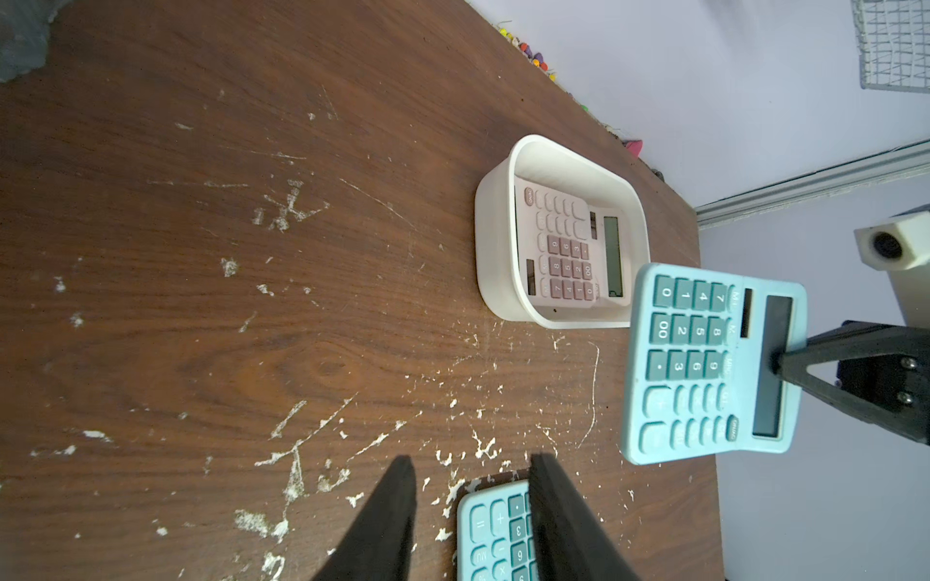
The teal calculator at [708, 400] on the left side of the tool?
A. Yes
B. No
Answer:
B. No
In which lateral direction, left or right, does the white storage box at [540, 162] sit relative to the gripper?
A. right
B. left
Answer:
A. right
how much further does the gripper need to advance to be level with the white storage box
A. 27.7 centimeters
B. 15.9 centimeters
Answer:
A. 27.7 centimeters
would 7 centimeters of forward travel leave the gripper short of the teal calculator at [708, 400]
A. Yes
B. No
Answer:
A. Yes
